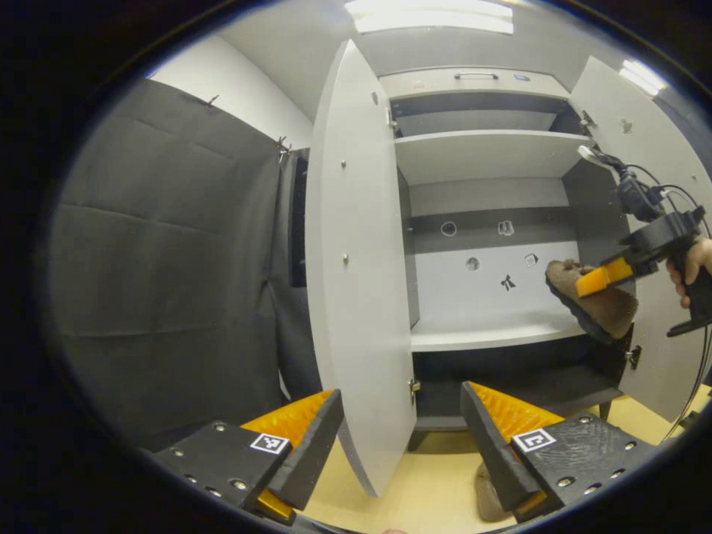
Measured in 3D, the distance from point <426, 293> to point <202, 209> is 92.0 cm.
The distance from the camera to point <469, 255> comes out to 60.2 cm.
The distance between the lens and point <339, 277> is 19.2 cm.
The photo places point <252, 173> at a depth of 108.2 cm.
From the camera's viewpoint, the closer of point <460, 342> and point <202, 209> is point <460, 342>.
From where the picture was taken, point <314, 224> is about 17.4 cm away.
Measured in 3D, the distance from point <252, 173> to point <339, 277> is 118.6 cm.
